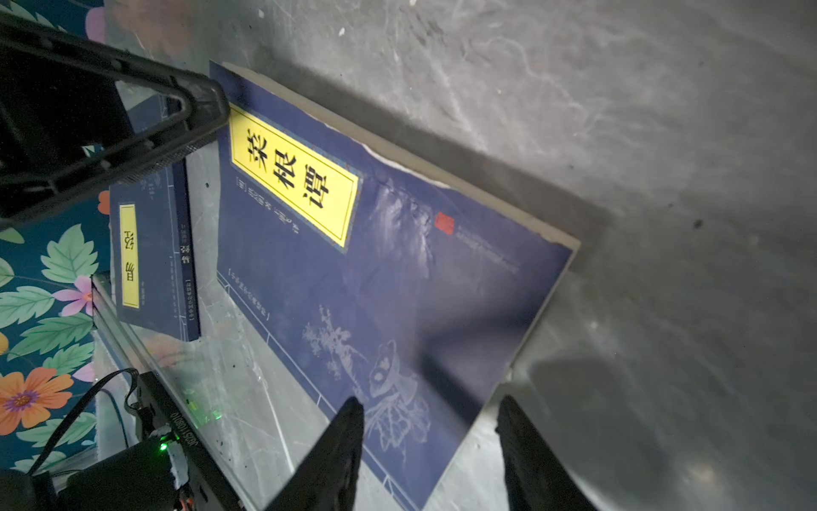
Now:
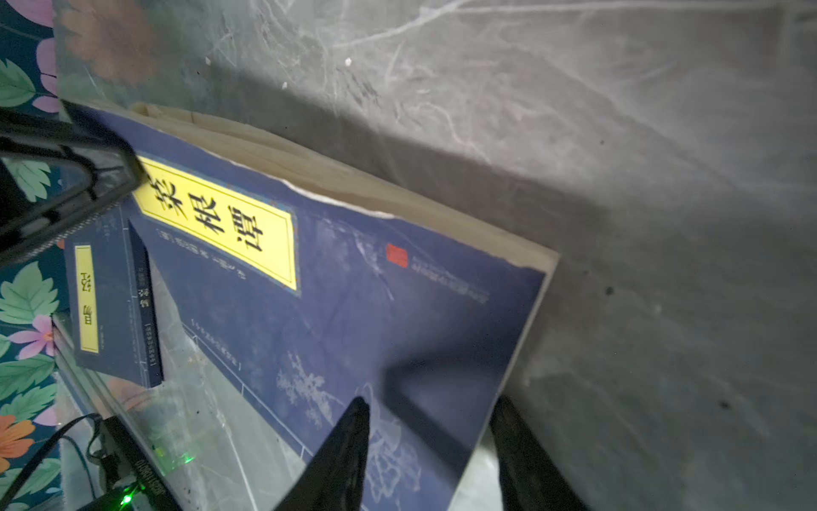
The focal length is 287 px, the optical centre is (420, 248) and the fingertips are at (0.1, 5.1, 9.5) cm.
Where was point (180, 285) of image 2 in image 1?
[232, 233]
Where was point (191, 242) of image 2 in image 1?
[260, 193]
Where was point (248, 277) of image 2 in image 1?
[301, 231]
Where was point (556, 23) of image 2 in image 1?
out of view
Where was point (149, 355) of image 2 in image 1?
[188, 310]
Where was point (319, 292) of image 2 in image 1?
[365, 251]
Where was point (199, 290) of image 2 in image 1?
[249, 240]
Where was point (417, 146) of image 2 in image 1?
[485, 83]
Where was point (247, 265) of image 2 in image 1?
[304, 219]
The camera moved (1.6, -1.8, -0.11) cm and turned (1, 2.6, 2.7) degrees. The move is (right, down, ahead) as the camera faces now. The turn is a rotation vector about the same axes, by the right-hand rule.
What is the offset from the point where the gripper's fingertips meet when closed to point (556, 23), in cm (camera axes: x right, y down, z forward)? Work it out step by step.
In image 1: out of view, so can't triangulate
Depth: about 7.6 cm
Right of the camera: about 3.6 cm
Down from the camera: about -5.6 cm
From the fingertips = (right, down, depth) - fingertips = (3.6, -5.6, 7.6) - (0.1, 5.1, 9.5) = (3.5, -10.7, -1.9) cm
Between the fingers? no
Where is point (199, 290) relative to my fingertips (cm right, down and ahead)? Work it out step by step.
In image 1: (249, 240)
Lens distortion: small, but non-square pixels can throw off triangulation
Depth: about 16.1 cm
Right of the camera: about -12.5 cm
Down from the camera: about 2.2 cm
From the fingertips = (right, down, depth) - fingertips = (-12.5, 2.2, 16.1) - (0.1, 5.1, 9.5) = (-12.6, -2.9, 6.6) cm
Between the fingers? no
